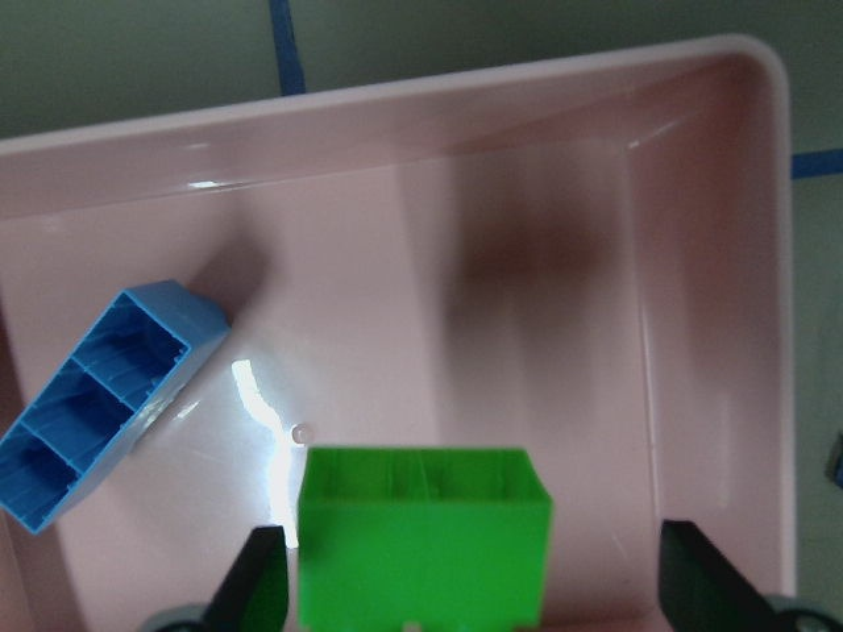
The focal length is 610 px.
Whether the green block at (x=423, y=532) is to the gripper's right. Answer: Nope
